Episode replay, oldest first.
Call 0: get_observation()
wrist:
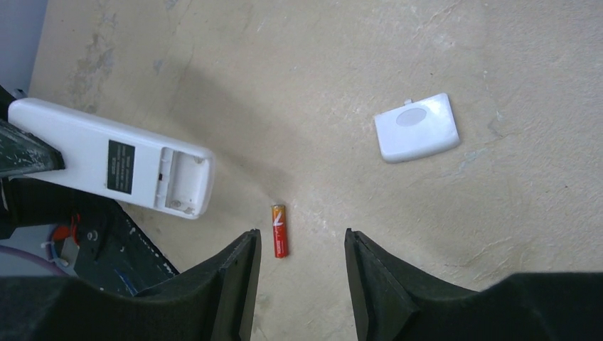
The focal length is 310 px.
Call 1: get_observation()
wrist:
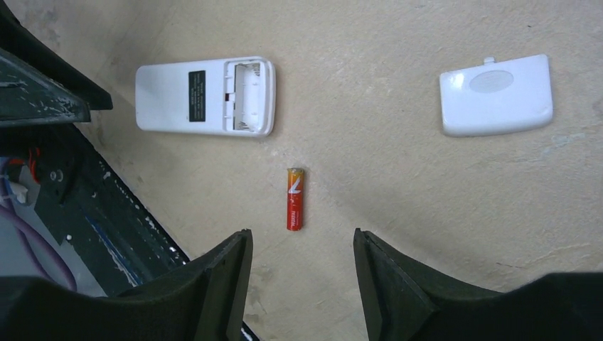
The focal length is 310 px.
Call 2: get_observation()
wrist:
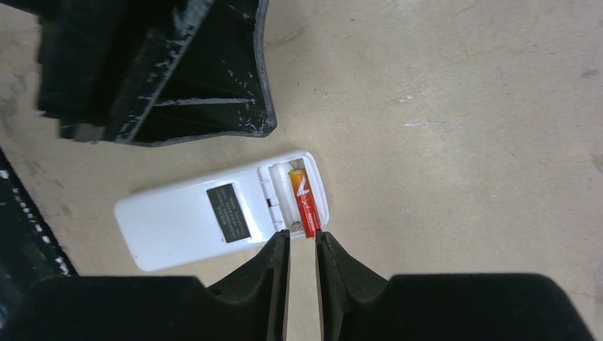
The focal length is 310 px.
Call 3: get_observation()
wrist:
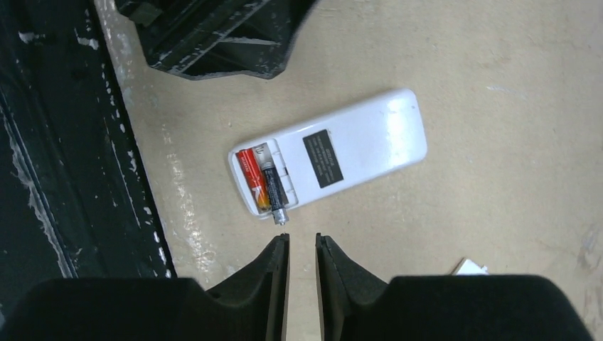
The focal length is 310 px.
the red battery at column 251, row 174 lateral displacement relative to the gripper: 1.4 inches to the left
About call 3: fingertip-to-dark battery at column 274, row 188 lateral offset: 0.8 inches to the left
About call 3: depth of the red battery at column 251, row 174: 8.2 inches
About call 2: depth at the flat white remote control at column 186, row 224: 7.7 inches
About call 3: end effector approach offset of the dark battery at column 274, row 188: 2.1 inches
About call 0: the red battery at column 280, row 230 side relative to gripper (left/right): left
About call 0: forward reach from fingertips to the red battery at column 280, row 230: 2.2 inches
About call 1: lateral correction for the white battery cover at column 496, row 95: 3.9 inches to the right
